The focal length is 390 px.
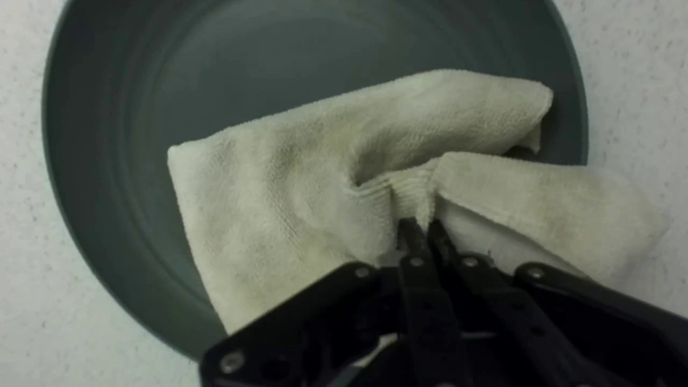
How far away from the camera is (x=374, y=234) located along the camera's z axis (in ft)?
0.58

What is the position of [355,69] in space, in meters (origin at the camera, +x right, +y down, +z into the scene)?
(0.005, -0.064, 0.200)

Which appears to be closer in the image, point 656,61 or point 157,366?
point 656,61

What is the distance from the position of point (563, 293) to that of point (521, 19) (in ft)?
0.43

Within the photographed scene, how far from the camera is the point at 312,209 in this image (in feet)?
0.60

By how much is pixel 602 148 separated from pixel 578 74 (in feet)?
0.16

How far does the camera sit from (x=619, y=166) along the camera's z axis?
203 mm

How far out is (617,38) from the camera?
188mm

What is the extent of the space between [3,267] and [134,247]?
0.10 meters

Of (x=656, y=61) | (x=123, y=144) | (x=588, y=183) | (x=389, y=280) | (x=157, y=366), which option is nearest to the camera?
(x=389, y=280)

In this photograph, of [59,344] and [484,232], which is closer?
[484,232]

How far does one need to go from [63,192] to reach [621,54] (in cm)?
29.0

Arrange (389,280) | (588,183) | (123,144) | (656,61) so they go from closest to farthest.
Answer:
1. (389,280)
2. (588,183)
3. (656,61)
4. (123,144)

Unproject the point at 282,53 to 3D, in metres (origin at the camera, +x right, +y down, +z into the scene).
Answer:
(-0.032, -0.071, 0.199)

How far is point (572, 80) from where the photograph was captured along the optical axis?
7.00 inches

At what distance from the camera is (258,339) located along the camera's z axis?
0.09 m

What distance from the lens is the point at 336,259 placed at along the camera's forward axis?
0.18m

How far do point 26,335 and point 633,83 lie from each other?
0.39 metres

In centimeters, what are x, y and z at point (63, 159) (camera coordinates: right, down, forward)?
(-14.8, -1.9, 20.7)

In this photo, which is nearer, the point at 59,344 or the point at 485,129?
the point at 485,129

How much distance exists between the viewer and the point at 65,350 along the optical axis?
0.874ft

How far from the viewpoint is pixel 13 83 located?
219mm

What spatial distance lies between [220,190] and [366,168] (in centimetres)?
6.8
